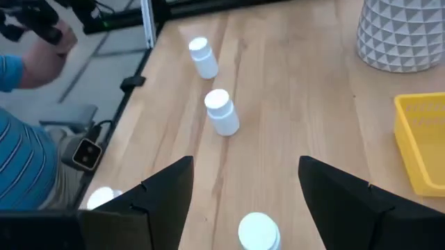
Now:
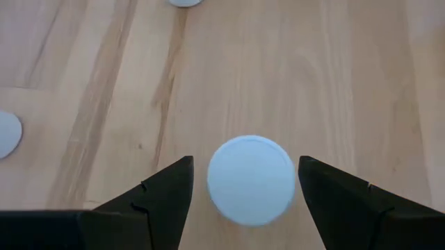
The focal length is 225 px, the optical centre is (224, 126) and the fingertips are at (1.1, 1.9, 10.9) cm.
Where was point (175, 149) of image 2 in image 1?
[225, 221]
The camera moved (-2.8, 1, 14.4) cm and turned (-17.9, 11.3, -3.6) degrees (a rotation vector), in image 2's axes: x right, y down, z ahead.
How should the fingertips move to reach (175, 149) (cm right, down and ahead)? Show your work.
Same point in image 1: (225, 221)
Lens distortion: small
Corrected for the turn = (225, 221) rotated by (17.9, -11.3, 3.6) degrees = (178, 145)
Shift in y = 145 − 149 = -4 px, too small to triangulate
Estimated depth ≈ 16.6 cm
Right of the camera = (x − centre x) × depth / focal length = (175 − 224) × 16.6 / 225 = -3.6 cm
Down from the camera = (y − centre y) × depth / focal length = (149 − 126) × 16.6 / 225 = 1.7 cm
Offset = (right, down, depth) − fingertips = (-3.6, 1.7, 16.6) − (1.1, 1.9, 10.9) = (-4.7, -0.2, 5.7) cm
Between the fingers? no
